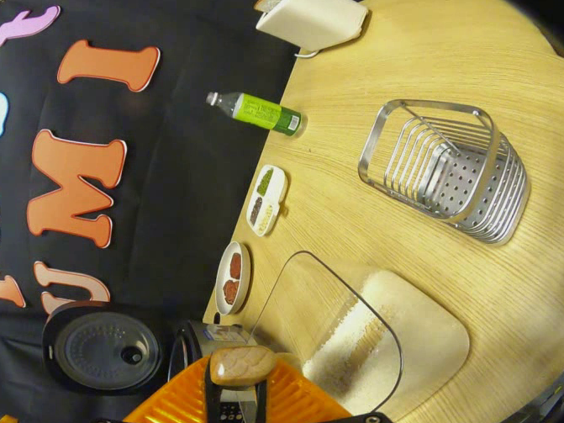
Seen from the camera, pixel (430, 314) lies at a depth of 186 millimetres.
Along the optical axis, pixel (73, 180) is offset behind pixel (392, 313) by 394 millimetres.
Straight-line distance, pixel (232, 108) to pixel (392, 313): 456 millimetres.
Pixel (229, 273) appears at a camera distance of 710 millimetres.
Pixel (112, 137) lies at roughly 622 millimetres from the camera.
Pixel (232, 108) sits deeper in the scene than pixel (401, 396), by 305 millimetres.
The distance from pixel (430, 314) to pixel (112, 137) is 808 millimetres.
